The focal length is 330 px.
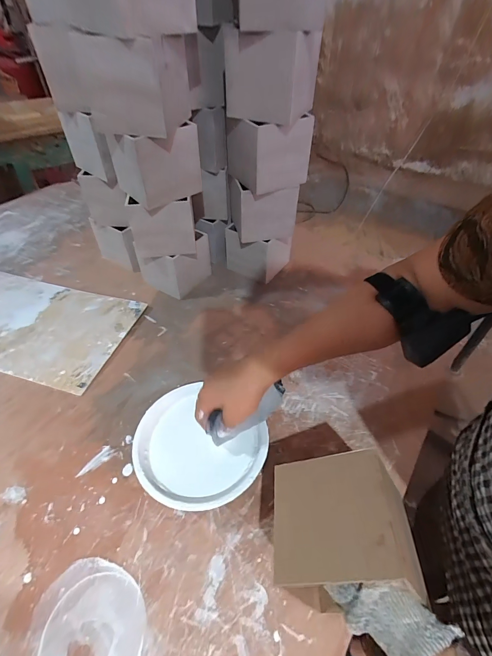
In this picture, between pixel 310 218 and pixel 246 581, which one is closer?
pixel 246 581

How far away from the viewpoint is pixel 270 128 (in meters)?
0.50

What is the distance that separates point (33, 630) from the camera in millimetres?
342

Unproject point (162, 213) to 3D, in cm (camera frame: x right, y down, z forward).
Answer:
(-14.6, -20.1, 57.0)

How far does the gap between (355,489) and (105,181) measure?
26.35 inches

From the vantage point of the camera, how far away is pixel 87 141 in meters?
0.60

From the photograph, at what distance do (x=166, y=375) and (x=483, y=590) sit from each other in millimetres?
552

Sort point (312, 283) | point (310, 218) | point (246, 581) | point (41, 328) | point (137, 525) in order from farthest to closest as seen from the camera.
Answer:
1. point (310, 218)
2. point (312, 283)
3. point (41, 328)
4. point (137, 525)
5. point (246, 581)

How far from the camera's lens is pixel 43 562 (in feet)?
1.25

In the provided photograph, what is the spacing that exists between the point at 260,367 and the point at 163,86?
416 millimetres

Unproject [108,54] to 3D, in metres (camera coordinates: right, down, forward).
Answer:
(-0.179, -0.356, 0.424)

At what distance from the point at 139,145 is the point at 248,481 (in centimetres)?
49.2

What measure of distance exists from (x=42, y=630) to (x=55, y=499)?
0.13 metres

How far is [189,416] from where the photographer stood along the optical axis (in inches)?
18.65

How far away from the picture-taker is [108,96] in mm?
439

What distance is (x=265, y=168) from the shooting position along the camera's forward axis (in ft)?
1.82

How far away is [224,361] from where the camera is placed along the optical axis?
23.32 inches

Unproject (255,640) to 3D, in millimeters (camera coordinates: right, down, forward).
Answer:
(10, 322, 336)

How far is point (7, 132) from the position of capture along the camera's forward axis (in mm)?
1346

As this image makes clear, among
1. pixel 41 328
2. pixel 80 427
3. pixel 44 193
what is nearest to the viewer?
pixel 80 427

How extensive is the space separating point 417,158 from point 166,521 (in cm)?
220.4

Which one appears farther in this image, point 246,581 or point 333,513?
point 246,581

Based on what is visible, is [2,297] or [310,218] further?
[310,218]
